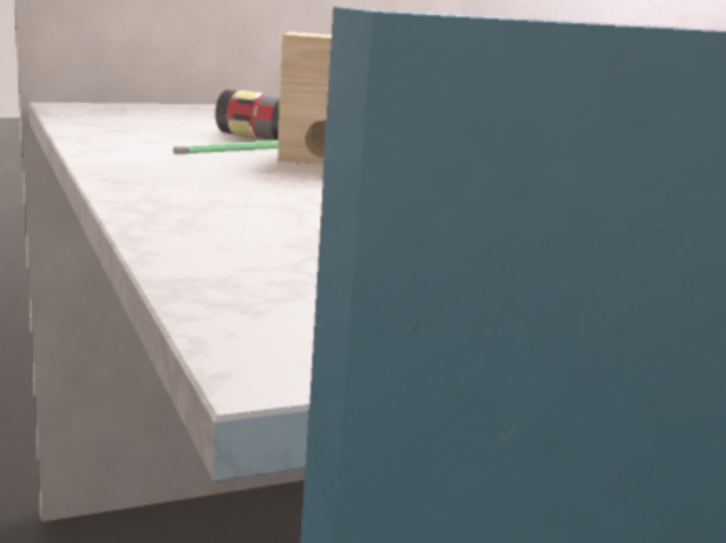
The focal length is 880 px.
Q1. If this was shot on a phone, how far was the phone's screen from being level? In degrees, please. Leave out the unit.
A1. 73

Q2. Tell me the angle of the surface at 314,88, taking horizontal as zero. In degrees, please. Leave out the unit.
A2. 90

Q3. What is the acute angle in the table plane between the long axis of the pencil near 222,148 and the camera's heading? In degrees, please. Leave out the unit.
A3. 51

